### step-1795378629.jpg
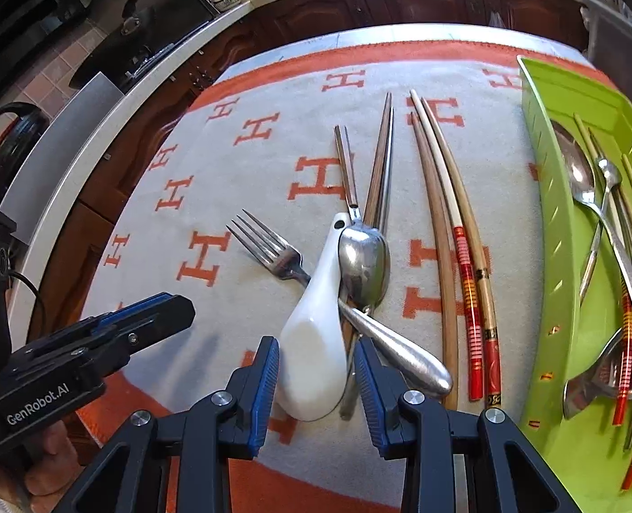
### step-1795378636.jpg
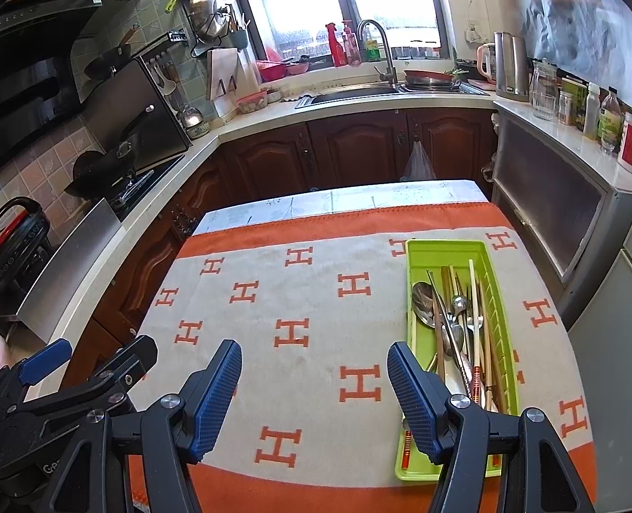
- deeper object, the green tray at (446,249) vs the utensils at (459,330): the green tray
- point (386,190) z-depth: 22.6 inches
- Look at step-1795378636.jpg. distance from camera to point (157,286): 24.7 inches
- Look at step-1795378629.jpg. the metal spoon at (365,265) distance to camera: 5.4 inches
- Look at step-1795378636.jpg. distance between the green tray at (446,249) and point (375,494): 12.7 inches
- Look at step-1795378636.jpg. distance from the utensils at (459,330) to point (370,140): 33.8 inches
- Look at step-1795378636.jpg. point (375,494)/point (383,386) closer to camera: point (375,494)
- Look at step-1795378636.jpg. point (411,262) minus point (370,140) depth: -22.7 inches
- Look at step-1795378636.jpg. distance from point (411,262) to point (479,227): 6.6 inches
